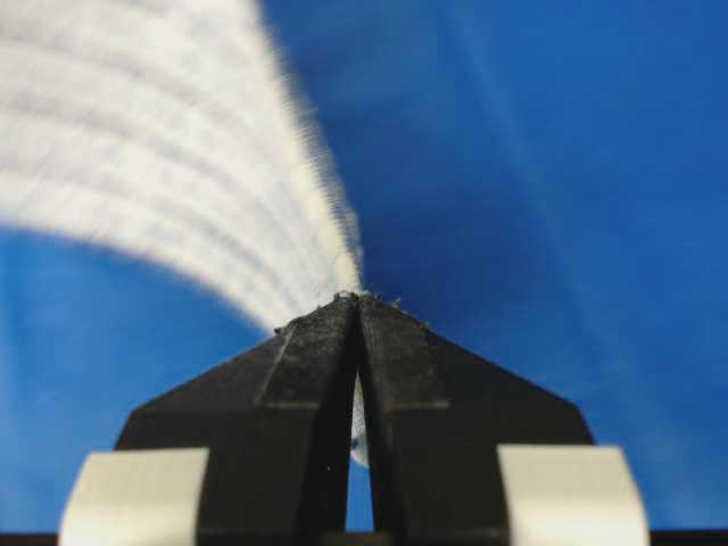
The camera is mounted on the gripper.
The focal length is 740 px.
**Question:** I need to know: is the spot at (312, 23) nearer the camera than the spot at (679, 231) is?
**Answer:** No

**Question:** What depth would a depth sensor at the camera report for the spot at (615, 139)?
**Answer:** 36.7cm

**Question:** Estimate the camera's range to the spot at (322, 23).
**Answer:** 40.6cm

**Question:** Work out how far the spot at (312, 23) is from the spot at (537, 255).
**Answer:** 18.0cm

